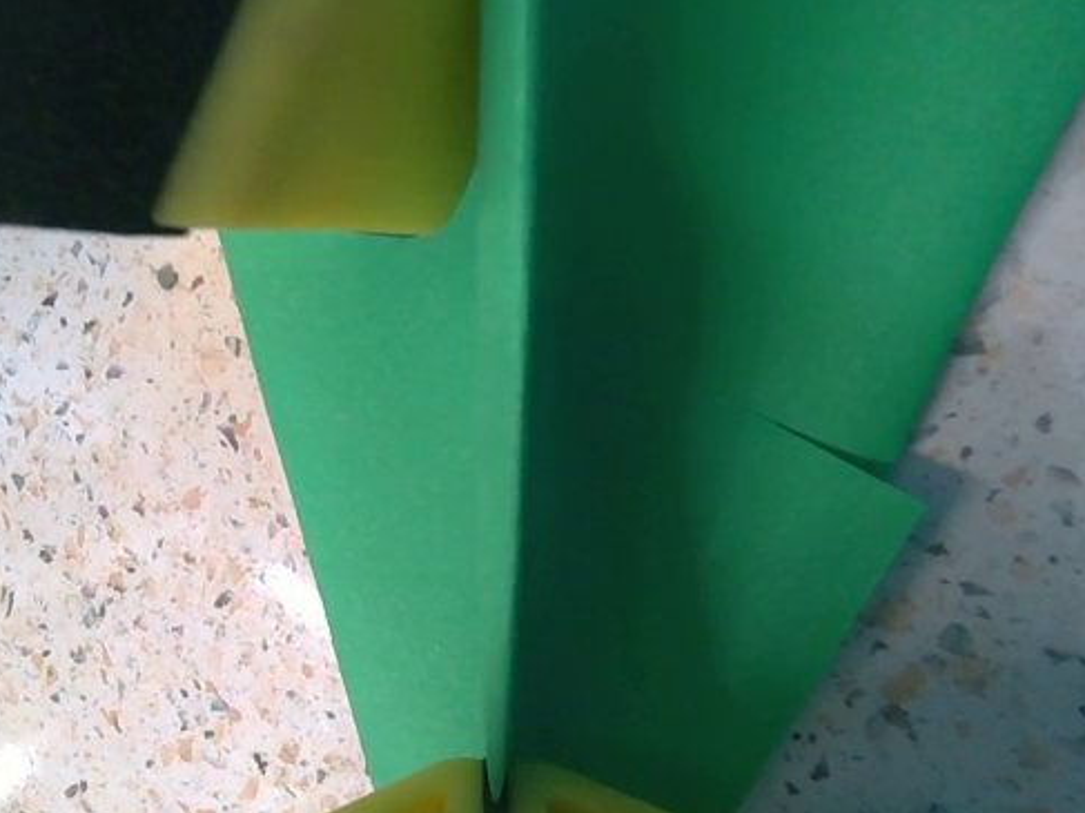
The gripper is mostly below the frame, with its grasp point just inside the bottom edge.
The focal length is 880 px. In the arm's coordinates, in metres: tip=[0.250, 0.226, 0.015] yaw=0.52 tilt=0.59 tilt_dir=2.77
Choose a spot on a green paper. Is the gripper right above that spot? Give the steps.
Green paper: at (569, 419)
Where the gripper would land: (528, 783)
Offset right in the picture ≈ 0.008 m
Offset up in the picture ≈ 0.042 m
Picture right, in the arm's axes = (cos(yaw), sin(yaw)) = (cos(0.52), sin(0.52)) = (0.868, 0.497)
Picture up, in the arm's axes = (-sin(yaw), cos(yaw)) = (-0.497, 0.868)
Move = offset right × picture right + offset up × picture up = 0.008 × (0.868, 0.497) + 0.042 × (-0.497, 0.868) = (-0.014, 0.040) m
Target = tip + move = (0.250, 0.226) + (-0.014, 0.040) = (0.236, 0.266) m
Length of the move = √((-0.014)² + 0.040²) = 0.042 m
Lined up (within 0.02 m)? 0.042 ≥ 0.02, so no
